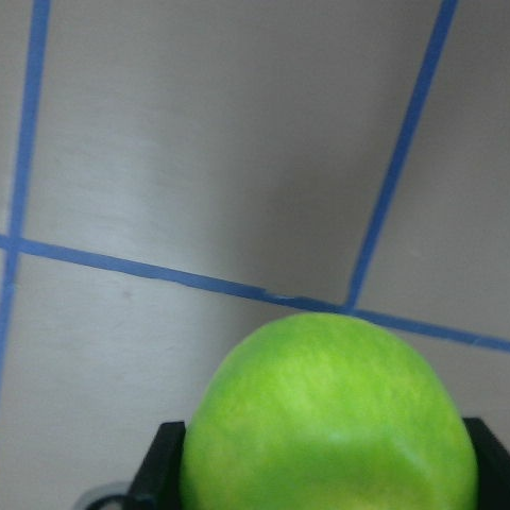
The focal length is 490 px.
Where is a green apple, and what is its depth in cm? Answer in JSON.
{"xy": [323, 413], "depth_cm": 11.3}
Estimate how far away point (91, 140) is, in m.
0.319
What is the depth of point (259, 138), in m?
0.326
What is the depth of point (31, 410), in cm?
37.2
